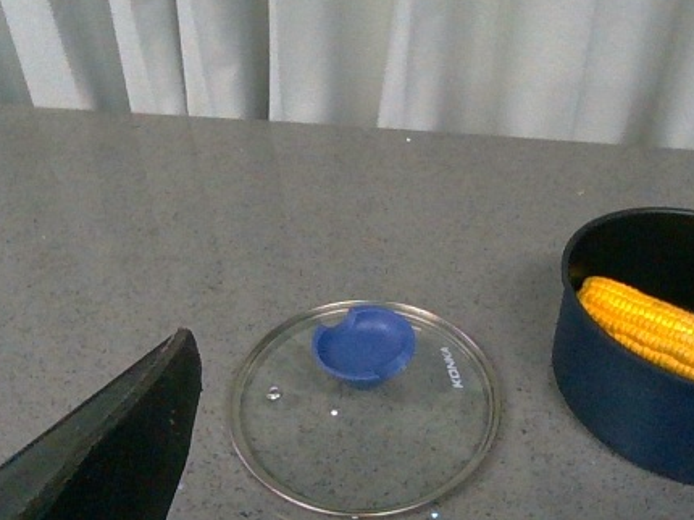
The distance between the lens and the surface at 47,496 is 69 mm.
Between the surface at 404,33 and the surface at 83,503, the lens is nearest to the surface at 83,503.
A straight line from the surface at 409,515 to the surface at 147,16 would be 588 mm long.
